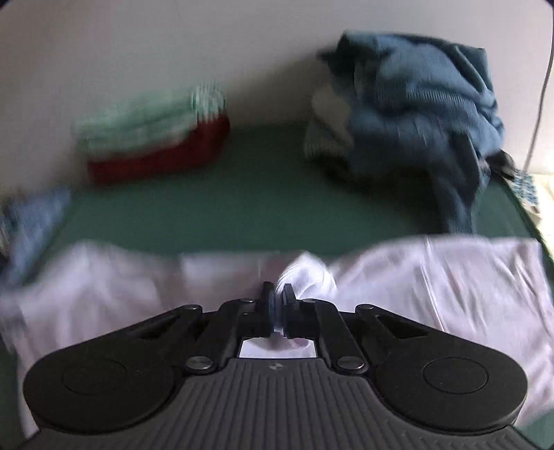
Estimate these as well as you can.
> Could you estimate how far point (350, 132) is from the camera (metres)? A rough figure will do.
It's about 0.26 m away.
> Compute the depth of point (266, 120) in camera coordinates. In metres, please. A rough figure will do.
Looks like 0.45 m.
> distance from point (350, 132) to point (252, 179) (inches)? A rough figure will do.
Approximately 5 in.
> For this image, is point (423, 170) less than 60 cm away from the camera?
Yes.
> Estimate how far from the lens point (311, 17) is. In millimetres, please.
Its depth is about 311 mm.
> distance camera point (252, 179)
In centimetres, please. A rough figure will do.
Depth: 33 cm.
